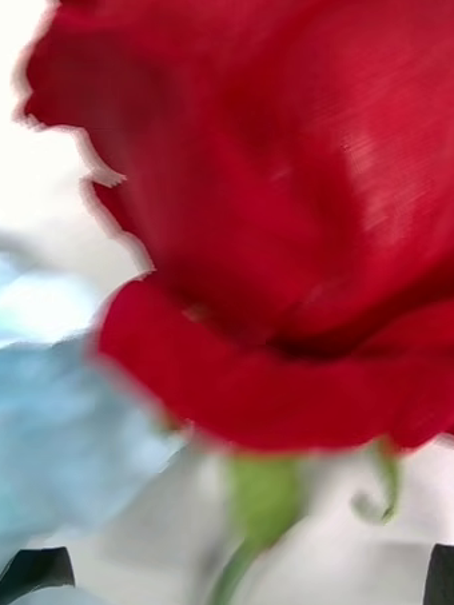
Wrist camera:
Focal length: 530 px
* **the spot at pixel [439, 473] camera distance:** 10.6 centimeters
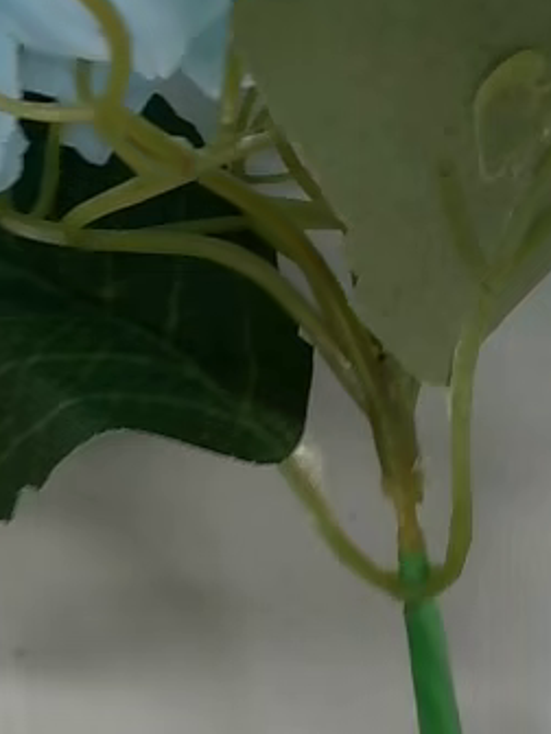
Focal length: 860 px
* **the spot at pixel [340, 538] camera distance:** 12.4 centimeters
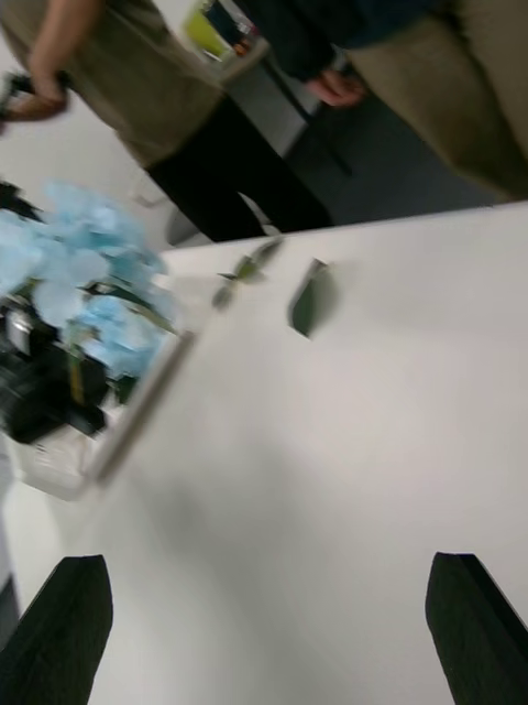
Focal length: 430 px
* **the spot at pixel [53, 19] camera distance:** 99.0 centimeters
